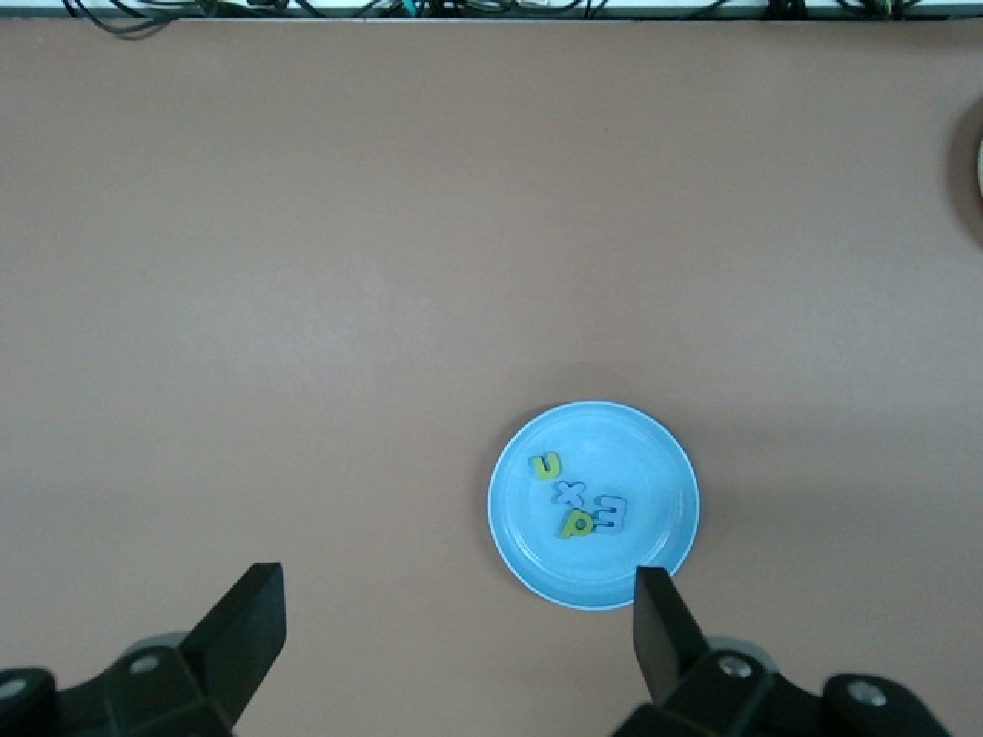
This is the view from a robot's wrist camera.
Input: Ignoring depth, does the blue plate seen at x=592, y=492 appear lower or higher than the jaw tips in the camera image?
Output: higher
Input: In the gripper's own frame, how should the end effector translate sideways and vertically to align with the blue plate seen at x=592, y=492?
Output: right: 10.4 centimetres, down: 9.0 centimetres
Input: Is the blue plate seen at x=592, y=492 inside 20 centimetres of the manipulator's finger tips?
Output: no
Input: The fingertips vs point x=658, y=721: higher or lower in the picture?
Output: higher
